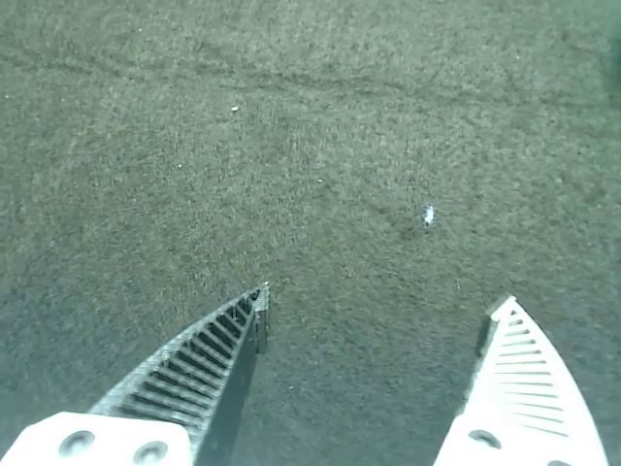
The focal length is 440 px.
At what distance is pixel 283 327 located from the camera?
15.3 centimetres

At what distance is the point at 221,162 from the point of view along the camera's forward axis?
0.576 feet

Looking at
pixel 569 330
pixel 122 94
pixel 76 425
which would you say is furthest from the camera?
pixel 122 94

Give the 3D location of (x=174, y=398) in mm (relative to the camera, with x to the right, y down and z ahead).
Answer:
(-25, 34, 87)

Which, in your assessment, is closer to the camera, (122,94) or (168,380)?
(168,380)

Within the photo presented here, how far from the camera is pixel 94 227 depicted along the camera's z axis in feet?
0.575

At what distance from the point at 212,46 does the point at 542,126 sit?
0.137m

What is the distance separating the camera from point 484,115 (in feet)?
0.542

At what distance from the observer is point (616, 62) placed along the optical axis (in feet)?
0.536

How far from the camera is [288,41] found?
187 millimetres

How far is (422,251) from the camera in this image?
0.154 meters

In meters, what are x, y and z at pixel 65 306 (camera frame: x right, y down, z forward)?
(-0.089, 0.030, 0.167)

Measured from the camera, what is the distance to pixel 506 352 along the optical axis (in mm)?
101

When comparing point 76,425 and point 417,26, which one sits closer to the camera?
point 76,425

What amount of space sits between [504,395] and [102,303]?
0.138m

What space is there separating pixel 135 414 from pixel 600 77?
186mm

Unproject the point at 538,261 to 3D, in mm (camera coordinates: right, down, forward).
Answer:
(79, 12, 147)

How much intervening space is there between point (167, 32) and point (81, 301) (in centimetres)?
12.2

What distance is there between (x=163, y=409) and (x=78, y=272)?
0.106 m

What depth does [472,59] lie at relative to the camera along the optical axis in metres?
0.173

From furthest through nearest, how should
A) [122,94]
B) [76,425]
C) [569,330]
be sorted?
[122,94] > [569,330] > [76,425]

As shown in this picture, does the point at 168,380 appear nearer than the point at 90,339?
Yes

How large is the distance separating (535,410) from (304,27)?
0.537 feet
